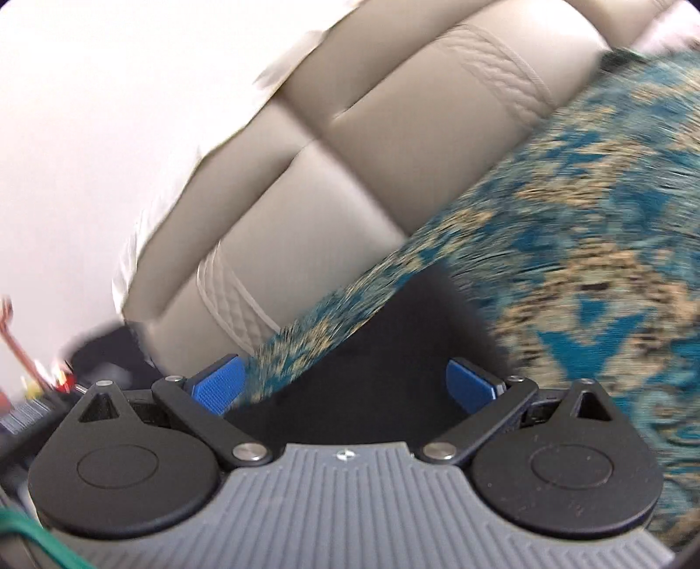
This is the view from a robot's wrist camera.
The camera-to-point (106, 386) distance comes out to 7.4 centimetres.
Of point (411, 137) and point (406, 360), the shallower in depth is point (406, 360).
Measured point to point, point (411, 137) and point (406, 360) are 40.8 centimetres apart.
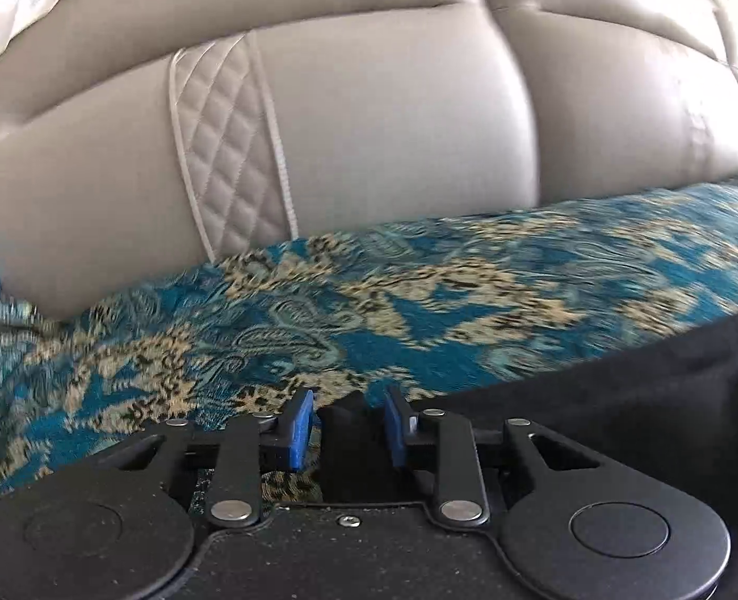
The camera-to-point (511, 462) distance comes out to 8.2 centimetres.
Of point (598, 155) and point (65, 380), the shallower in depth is point (65, 380).
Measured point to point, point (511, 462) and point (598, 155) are 50.0 centimetres apart.
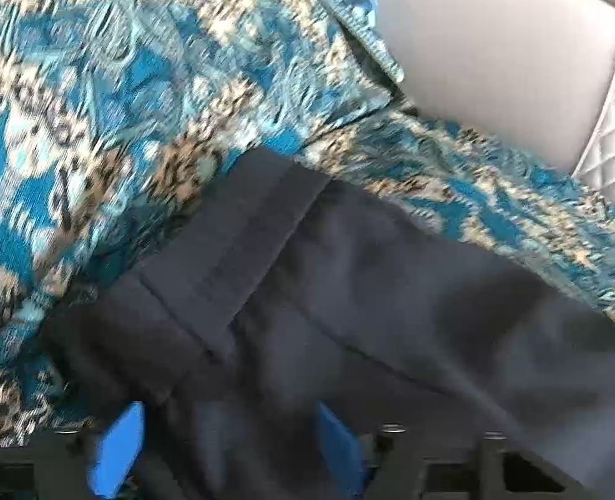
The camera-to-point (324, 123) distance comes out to 38.8 centimetres.
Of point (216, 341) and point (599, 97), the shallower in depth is point (216, 341).
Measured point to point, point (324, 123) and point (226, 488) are 30.8 centimetres apart.
